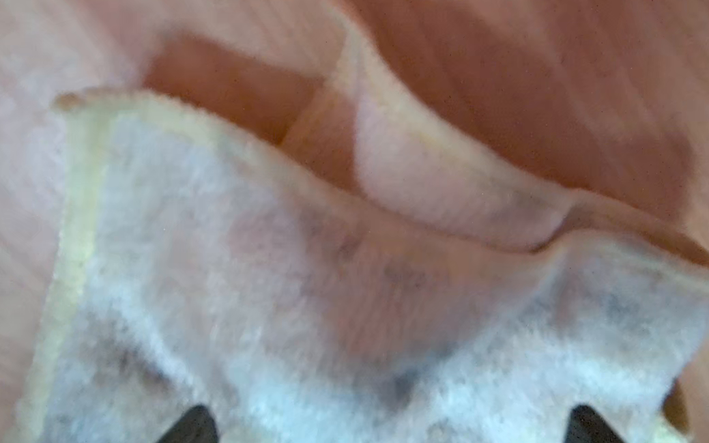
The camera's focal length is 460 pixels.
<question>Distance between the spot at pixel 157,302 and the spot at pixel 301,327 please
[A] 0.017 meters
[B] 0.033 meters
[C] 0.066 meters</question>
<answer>[B]</answer>
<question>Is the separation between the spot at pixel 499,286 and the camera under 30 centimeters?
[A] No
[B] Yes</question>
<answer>[B]</answer>
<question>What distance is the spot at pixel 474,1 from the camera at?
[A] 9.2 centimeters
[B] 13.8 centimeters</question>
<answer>[A]</answer>
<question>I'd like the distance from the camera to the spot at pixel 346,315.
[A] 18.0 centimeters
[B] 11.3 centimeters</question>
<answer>[B]</answer>
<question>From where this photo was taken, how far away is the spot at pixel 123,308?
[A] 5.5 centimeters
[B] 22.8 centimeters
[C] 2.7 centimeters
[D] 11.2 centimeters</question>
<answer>[D]</answer>
